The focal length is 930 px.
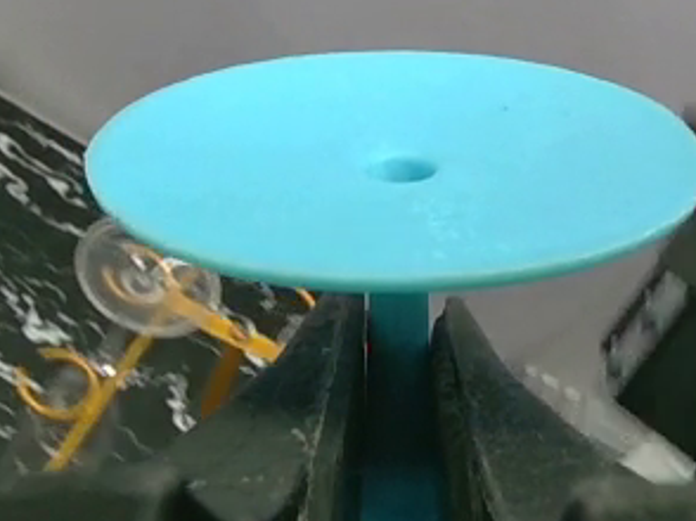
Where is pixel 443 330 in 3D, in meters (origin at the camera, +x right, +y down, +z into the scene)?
(0.013, 0.009, 0.125)

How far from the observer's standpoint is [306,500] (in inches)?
2.97

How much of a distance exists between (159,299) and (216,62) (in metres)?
0.539

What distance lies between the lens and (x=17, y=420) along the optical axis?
2.511ft

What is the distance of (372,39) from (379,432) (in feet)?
2.583

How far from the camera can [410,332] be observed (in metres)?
0.120

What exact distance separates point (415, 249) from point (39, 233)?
86.4 centimetres

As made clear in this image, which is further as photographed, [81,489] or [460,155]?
[460,155]

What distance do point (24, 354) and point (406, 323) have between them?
0.747 metres

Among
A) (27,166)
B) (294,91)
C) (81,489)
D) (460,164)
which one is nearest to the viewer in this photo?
(81,489)

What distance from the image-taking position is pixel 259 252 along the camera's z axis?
0.094 meters

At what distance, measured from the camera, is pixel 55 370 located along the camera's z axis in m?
0.810

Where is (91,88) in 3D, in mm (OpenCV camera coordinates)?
(-281, -190, 1030)

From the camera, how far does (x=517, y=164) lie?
0.112 meters

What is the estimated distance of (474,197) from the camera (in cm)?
10.4

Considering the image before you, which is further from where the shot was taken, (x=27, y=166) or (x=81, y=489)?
(x=27, y=166)

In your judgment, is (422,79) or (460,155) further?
(422,79)

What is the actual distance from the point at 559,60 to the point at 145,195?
2.503 feet

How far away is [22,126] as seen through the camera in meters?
0.992

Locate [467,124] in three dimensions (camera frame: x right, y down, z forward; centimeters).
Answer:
(1.6, -1.8, 12.4)

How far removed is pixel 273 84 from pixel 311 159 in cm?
2.9

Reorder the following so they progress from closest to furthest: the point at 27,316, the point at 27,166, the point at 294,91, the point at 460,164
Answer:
1. the point at 460,164
2. the point at 294,91
3. the point at 27,316
4. the point at 27,166

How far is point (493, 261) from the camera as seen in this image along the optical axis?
9.1cm
